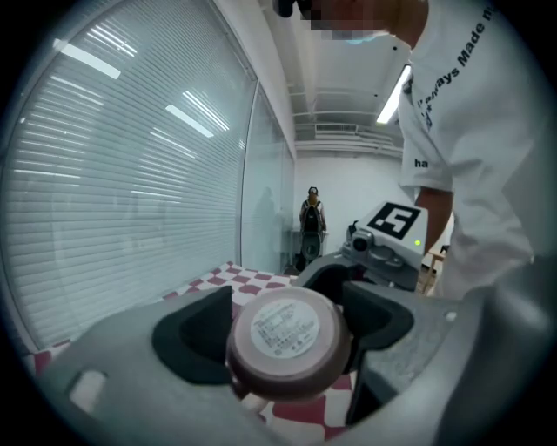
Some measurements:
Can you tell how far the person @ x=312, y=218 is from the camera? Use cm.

227.4 centimeters.

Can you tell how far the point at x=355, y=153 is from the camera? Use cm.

304.9 centimeters.

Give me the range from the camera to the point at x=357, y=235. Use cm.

15.0 centimeters.

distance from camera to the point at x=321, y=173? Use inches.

125.1 inches.

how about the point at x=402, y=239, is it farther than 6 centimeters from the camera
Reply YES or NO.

YES.

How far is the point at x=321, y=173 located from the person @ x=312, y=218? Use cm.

154.4 centimeters.

